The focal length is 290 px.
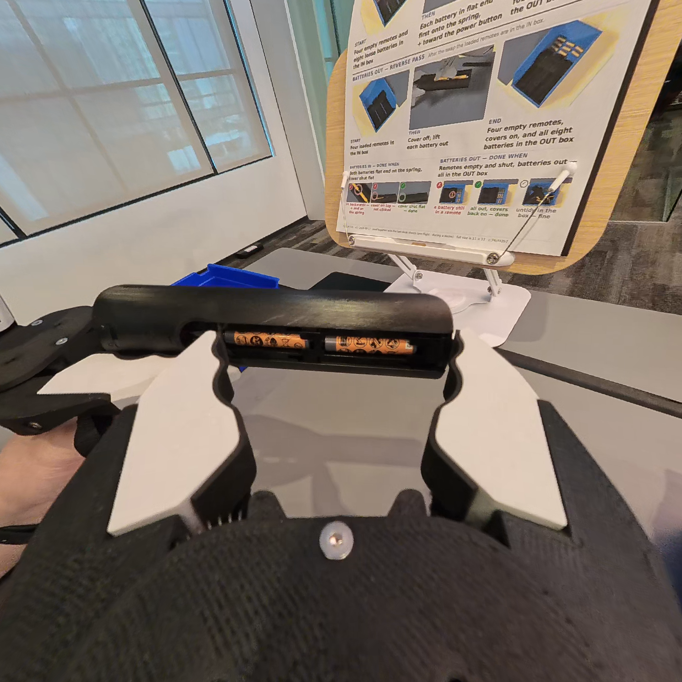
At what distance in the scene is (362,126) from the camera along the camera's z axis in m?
0.365

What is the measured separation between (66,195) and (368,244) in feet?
9.122

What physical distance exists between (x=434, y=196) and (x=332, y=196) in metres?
0.166

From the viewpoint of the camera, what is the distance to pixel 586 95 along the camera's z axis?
9.10 inches

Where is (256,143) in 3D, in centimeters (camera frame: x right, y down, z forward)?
(-86.8, -204.2, 295.5)

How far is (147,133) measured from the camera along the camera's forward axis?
7.563ft

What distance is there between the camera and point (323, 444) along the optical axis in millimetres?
328

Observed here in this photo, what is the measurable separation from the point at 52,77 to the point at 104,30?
0.507 metres

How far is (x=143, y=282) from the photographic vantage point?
2.496 meters

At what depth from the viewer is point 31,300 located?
6.684ft

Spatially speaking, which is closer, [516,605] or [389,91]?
[516,605]

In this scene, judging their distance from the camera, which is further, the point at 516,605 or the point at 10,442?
the point at 10,442

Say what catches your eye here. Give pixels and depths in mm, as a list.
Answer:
- wooden stand (594, 206): 247 mm
- remote (273, 308): 132 mm

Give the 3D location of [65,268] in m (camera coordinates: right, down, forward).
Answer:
(-2.040, -0.535, 2.116)

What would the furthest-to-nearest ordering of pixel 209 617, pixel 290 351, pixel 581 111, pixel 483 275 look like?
pixel 483 275
pixel 581 111
pixel 290 351
pixel 209 617

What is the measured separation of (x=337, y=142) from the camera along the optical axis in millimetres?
398

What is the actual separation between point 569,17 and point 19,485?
50.3cm

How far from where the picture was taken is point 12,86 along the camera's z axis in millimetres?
1773
